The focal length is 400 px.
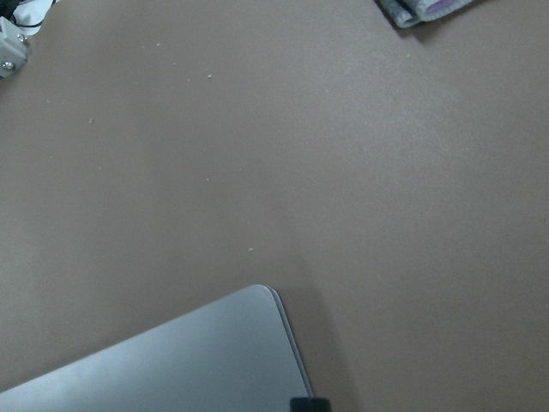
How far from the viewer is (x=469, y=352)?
0.588 ft

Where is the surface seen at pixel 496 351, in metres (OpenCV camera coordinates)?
(0.098, 0.065, 0.176)

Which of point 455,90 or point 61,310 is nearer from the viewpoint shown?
point 455,90

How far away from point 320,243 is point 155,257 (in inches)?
4.11

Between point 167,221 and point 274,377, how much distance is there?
115mm

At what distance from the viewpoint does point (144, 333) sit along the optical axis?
22.5 cm

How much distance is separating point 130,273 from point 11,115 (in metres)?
0.19

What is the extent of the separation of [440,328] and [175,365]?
0.14m

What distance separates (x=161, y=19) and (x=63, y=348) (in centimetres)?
24.2

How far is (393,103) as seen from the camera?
222 millimetres

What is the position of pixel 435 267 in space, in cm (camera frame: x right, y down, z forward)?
(7.8, 3.0, 19.3)

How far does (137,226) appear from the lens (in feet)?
0.84

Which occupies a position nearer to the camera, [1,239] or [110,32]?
[1,239]

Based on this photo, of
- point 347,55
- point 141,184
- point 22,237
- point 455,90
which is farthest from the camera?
point 22,237

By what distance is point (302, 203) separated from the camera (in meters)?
0.22

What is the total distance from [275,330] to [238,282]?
0.04 metres

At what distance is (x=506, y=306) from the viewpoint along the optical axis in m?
0.18

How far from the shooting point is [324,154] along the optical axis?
0.748 ft

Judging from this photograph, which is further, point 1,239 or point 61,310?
point 1,239

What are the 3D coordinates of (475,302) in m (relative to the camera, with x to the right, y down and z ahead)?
(0.093, 0.045, 0.183)

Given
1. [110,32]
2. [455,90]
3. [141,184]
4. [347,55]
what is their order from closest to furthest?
[455,90], [347,55], [141,184], [110,32]

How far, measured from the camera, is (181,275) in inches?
9.34

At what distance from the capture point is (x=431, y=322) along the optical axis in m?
0.19
